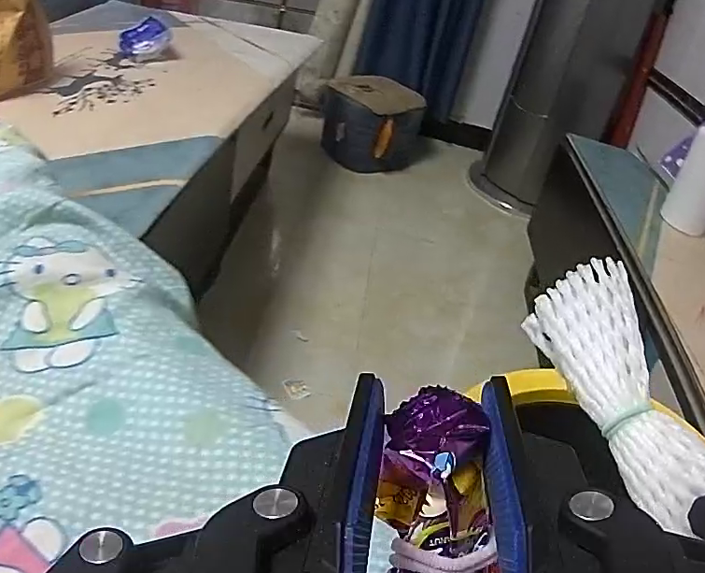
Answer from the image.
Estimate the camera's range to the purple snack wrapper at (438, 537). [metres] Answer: Somewhere near 0.113m.
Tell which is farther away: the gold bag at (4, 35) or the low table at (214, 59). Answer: the low table
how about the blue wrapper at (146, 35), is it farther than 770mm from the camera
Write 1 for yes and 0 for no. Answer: 1
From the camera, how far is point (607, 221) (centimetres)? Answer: Estimated at 93.9cm.
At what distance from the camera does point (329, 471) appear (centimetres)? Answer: Close to 9.3cm.
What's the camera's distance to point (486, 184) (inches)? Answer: That's 73.8in.
